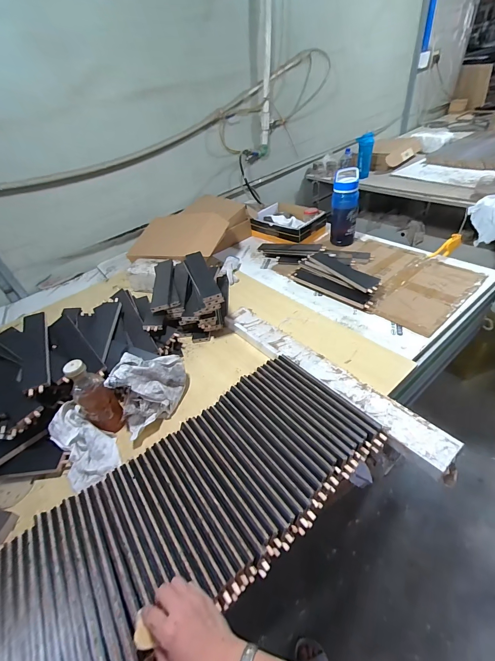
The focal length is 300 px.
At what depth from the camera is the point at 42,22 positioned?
115.3cm

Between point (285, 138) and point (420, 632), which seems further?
point (285, 138)

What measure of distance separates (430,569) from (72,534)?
4.205ft

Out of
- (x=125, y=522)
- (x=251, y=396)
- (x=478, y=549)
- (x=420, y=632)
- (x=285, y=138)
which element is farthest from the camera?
(x=285, y=138)

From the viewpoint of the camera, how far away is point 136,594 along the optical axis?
45.1cm

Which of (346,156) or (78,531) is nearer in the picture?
(78,531)

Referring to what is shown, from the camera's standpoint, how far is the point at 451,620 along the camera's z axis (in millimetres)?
1040

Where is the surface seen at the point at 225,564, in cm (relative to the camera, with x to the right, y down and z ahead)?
(-3.4, 36.3, 46.4)

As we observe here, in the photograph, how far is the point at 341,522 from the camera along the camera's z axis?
4.209 ft

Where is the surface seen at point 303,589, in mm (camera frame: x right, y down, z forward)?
(216, 989, 1145)

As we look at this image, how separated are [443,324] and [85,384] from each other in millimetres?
962

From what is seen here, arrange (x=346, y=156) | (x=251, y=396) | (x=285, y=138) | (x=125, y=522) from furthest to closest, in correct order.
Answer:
1. (x=346, y=156)
2. (x=285, y=138)
3. (x=251, y=396)
4. (x=125, y=522)

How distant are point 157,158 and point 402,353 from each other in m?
1.579

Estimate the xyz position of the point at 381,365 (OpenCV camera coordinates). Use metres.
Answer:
(0.349, 0.090, 0.781)

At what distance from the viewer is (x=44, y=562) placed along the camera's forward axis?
0.510m

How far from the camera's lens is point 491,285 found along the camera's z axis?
97.8cm

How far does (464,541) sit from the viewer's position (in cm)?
118.0

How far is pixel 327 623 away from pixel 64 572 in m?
1.037

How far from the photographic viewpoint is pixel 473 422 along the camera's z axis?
1.643 metres

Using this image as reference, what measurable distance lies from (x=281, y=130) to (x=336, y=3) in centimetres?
72.0

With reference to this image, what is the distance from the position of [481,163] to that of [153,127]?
6.108 ft

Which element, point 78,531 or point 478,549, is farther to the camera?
point 478,549

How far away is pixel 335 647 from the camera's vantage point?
100.8cm
